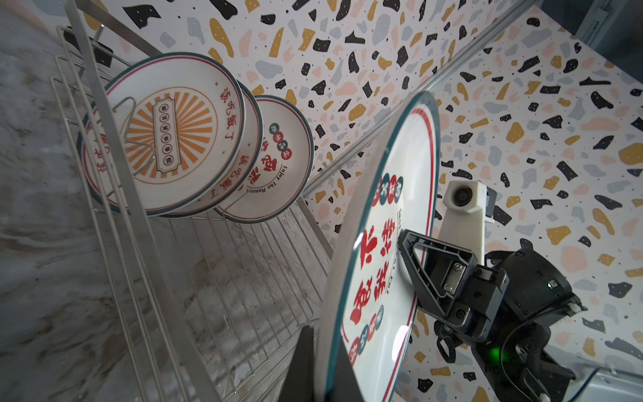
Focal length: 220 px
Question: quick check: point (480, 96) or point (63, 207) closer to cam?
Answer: point (63, 207)

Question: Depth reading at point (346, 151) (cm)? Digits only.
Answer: 88.0

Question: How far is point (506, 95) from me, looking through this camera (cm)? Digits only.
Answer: 71.5

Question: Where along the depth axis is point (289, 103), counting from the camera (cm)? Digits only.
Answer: 35.7

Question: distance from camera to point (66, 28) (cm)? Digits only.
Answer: 33.4

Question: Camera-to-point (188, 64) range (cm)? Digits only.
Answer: 25.5

